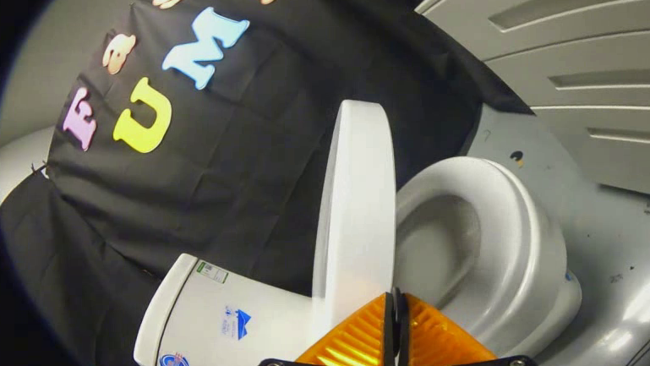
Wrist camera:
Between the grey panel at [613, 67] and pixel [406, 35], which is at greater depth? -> Pixel [406, 35], I'd say.
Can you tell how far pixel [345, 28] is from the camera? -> Pixel [345, 28] sits about 1031mm away.
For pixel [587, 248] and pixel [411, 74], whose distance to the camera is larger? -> The more distant is pixel [411, 74].
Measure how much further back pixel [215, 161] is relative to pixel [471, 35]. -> 887mm behind.
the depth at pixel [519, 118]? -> About 926mm from the camera.
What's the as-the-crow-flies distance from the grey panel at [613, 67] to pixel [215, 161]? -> That's roughly 1262mm.
